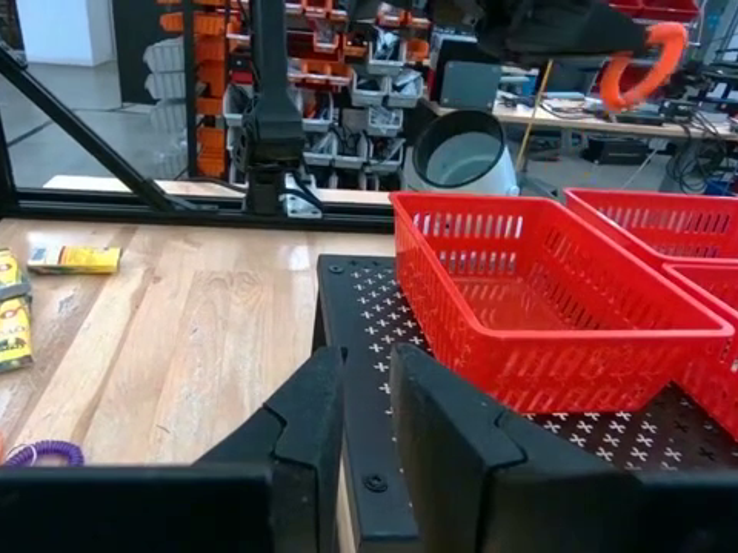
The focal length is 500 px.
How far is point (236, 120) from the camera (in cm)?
228.2
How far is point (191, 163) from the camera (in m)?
2.84
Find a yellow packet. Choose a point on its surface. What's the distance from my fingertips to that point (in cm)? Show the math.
Where the fingertips would meet: pixel (363, 363), depth ≈ 10.9 cm
Yellow packet: pixel (65, 260), depth ≈ 57.0 cm
Forward = object depth - fingertip depth = 57.0 - 10.9 = 46.1 cm
Right of the fingertips ≈ -29.7 cm
Down from the fingertips ≈ -4.0 cm
Distance = sqrt(forward^2 + right^2 + down^2) = sqrt(46.1^2 + (-29.7)^2 + (-4.0)^2) = 55.0 cm
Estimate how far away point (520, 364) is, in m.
0.20
